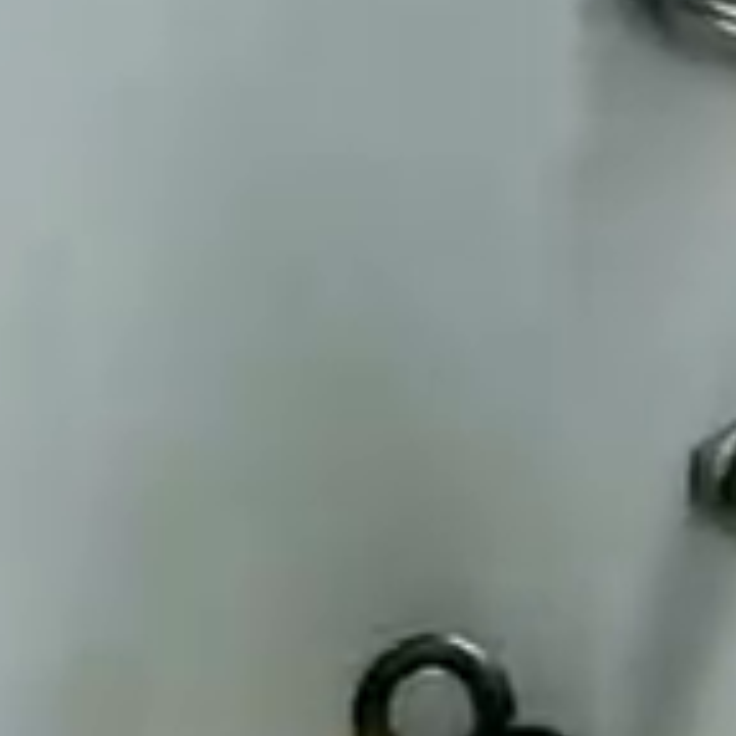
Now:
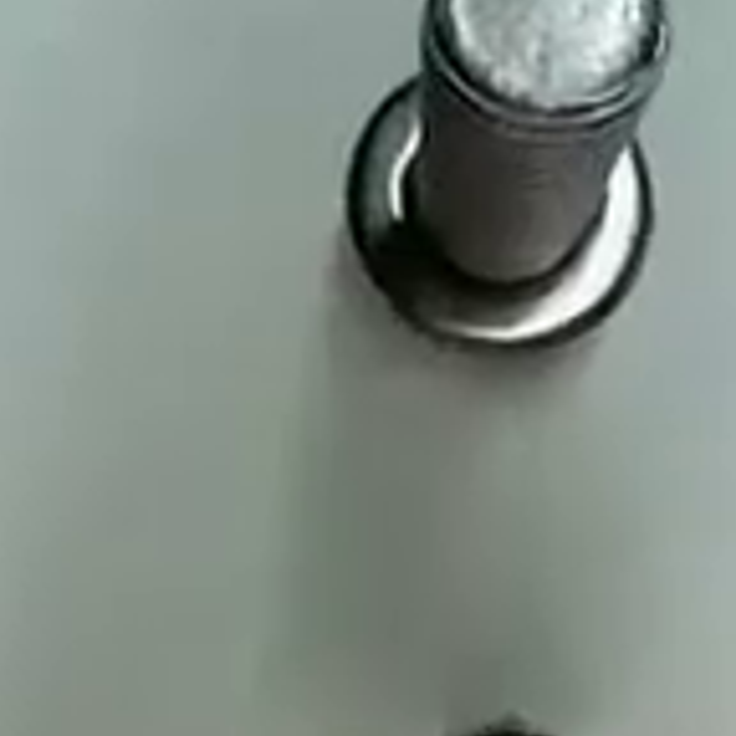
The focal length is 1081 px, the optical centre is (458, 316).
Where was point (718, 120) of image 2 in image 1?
out of view
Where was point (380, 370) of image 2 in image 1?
[645, 66]
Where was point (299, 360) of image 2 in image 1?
[557, 72]
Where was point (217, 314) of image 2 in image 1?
[475, 30]
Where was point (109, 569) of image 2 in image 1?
[360, 267]
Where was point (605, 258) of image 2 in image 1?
out of view
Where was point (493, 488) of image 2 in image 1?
out of view
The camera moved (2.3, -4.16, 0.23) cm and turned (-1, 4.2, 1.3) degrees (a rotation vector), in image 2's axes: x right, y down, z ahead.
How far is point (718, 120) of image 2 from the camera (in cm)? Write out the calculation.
Same point in image 1: out of view, so can't triangulate
Depth ≈ 15.1 cm
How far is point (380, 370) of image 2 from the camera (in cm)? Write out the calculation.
Same point in image 1: (645, 66)
Lens distortion: small
Corrected for the turn = (645, 66) rotated by (1, -4.2, -1.3) degrees = (559, 45)
Parallax in y = 45 - 370 = -325 px
Pixels from centre = 45 - 316 = -271 px
Depth = (focal length · move down - pixels from centre · move ahead) / parallax = (1081 · (-4.16) - (-271) · 0.23) / (-325) = (-4496.96 - (-62.33)) / (-325) = -4434.63 / (-325) = 13.6 cm
